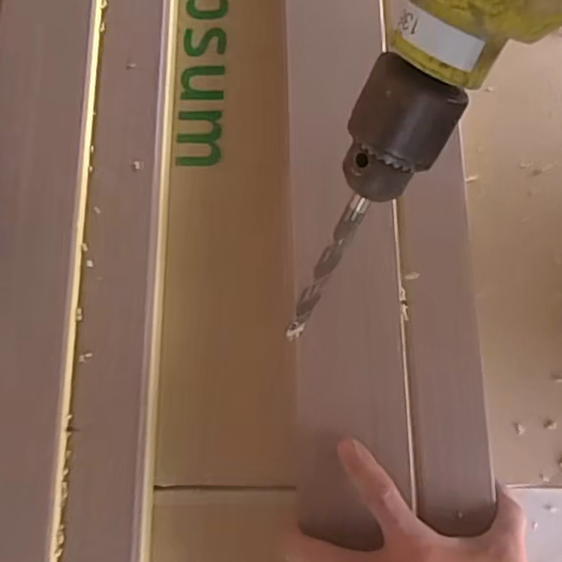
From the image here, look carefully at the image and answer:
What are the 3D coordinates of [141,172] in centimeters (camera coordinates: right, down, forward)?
(-9.6, -8.1, 44.6)

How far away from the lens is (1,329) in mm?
417

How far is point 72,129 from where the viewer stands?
453mm

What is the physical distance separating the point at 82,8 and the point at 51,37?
38 millimetres

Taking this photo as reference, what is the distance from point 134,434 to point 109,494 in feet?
0.126

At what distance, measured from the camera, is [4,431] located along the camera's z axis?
0.412 metres

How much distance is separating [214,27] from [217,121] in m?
0.080

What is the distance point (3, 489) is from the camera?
0.406m

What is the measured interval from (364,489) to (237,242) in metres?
0.202

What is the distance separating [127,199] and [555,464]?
13.60 inches

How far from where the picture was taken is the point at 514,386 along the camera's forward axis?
388 millimetres

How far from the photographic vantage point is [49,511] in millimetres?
410

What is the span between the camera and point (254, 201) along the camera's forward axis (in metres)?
0.460

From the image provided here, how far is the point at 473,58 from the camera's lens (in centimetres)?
20.2

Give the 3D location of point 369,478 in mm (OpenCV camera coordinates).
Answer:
(54, 111, 343)

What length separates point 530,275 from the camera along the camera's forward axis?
397 millimetres

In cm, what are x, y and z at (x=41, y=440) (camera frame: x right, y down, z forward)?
(-14.7, 9.9, 41.5)

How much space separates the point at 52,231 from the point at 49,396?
0.356 ft
